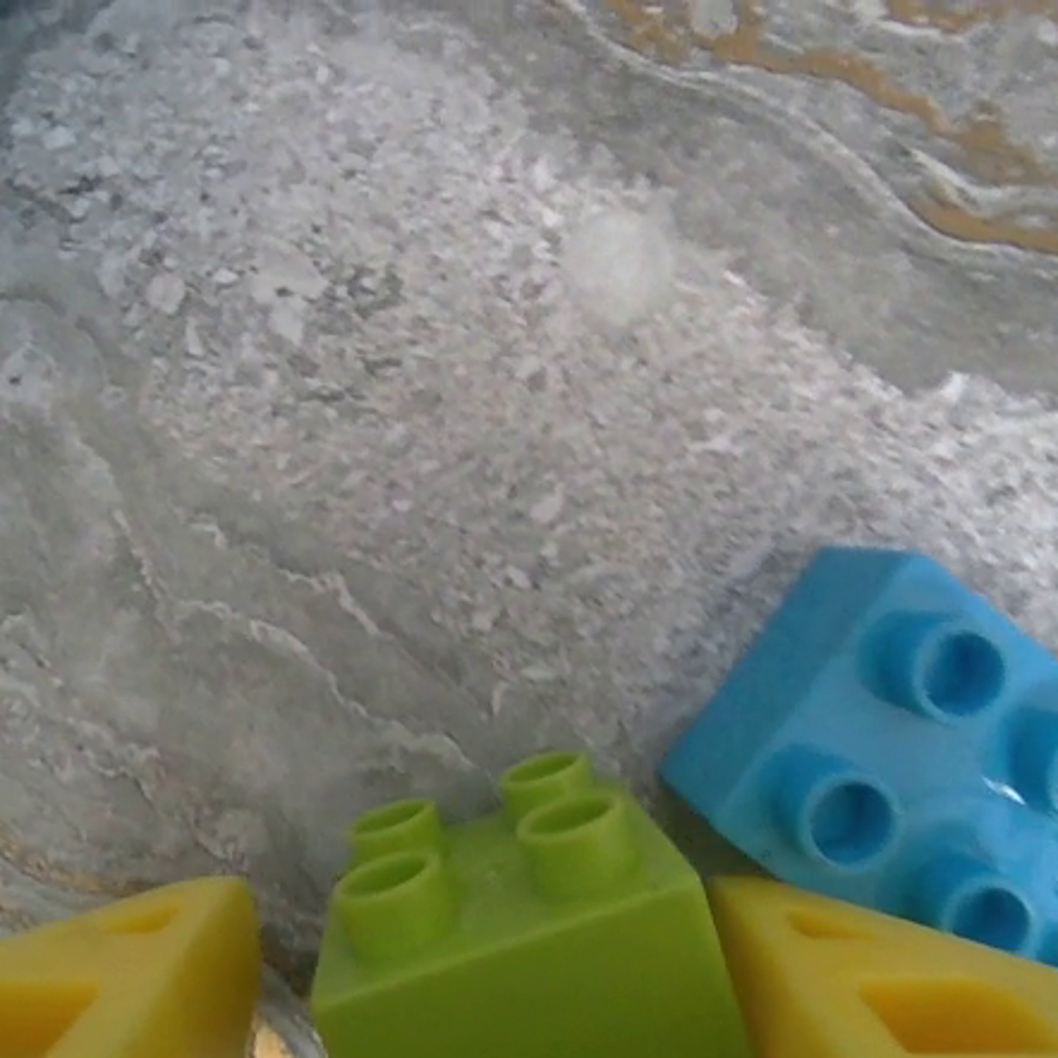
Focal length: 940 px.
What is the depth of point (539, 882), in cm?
7.7
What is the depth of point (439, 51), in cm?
9.8
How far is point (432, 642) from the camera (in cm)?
10.1
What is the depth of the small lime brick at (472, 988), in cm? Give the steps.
Actual size: about 3.1 cm
Endpoints: (321, 1039), (710, 910)
Size in the image = sqrt((710 - 321)^2 + (1039 - 910)^2) = 410 px
Depth = focal length * actual size / size in the image = 940 * 3.1 / 410 = 7.1 cm
